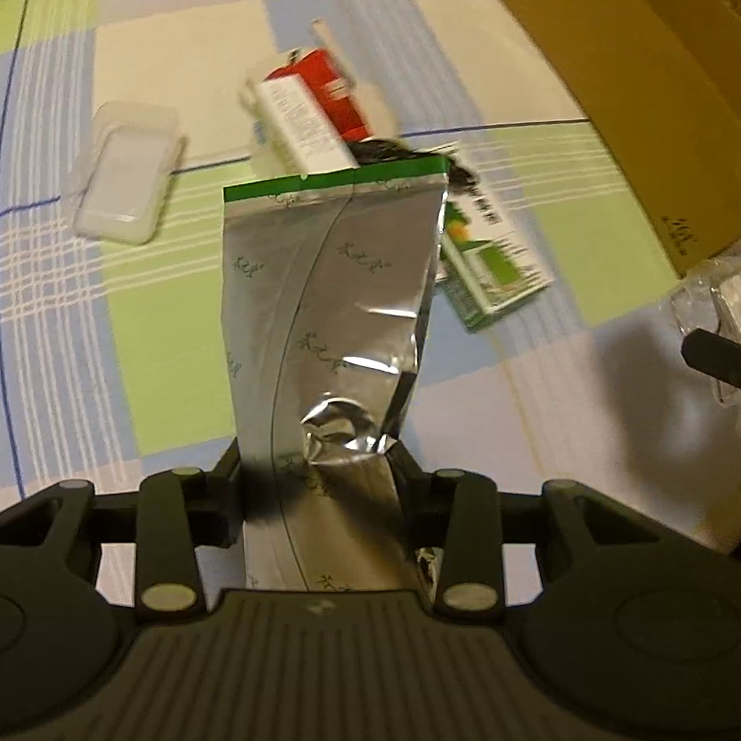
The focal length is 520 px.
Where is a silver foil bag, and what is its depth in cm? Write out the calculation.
Position in the image: (331, 258)
Edge pixels: (230, 372), (416, 373)
Apparent size = √((416 - 230)² + (373 - 372)²) = 186 px
True size ≈ 4.7 cm
Depth = focal length × true size / apparent size = 520 × 4.7 / 186 = 13.1 cm
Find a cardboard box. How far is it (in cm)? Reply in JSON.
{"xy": [708, 130], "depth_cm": 27.4}
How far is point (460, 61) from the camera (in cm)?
38.9
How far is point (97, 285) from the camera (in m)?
0.282
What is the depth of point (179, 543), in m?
0.075
